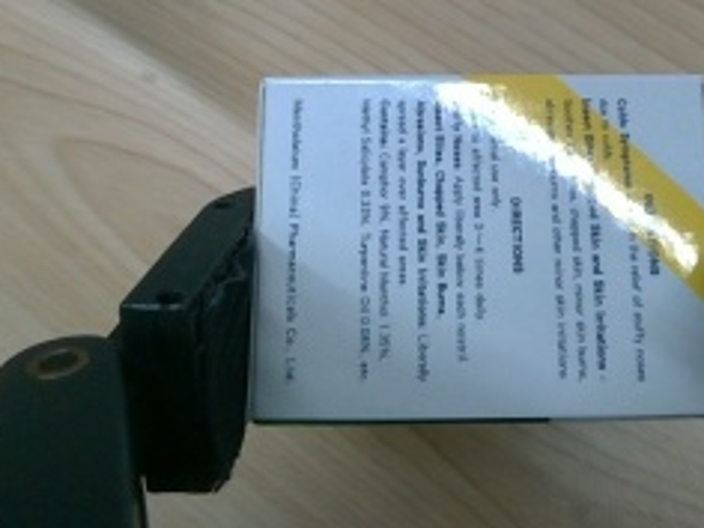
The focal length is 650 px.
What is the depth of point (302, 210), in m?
0.086
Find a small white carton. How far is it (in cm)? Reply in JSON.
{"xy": [493, 284], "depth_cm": 8.4}
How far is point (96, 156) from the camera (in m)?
0.157
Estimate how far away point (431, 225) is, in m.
0.085
